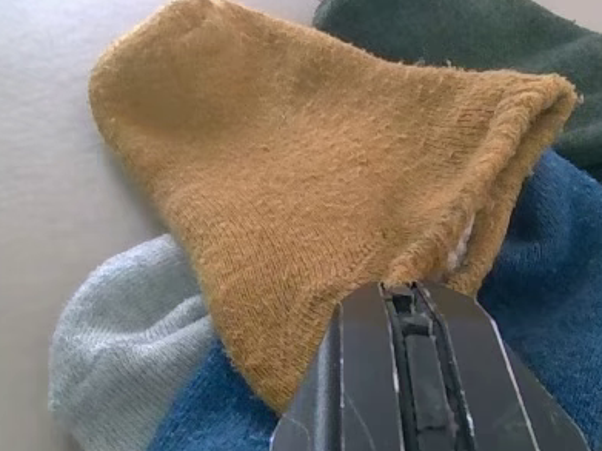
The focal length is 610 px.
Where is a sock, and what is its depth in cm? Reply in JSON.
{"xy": [133, 336], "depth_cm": 12.5}
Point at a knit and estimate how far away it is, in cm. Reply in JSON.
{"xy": [407, 10], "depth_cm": 20.9}
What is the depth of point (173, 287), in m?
0.13
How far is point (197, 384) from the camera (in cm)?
11.0
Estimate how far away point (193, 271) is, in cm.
13.4
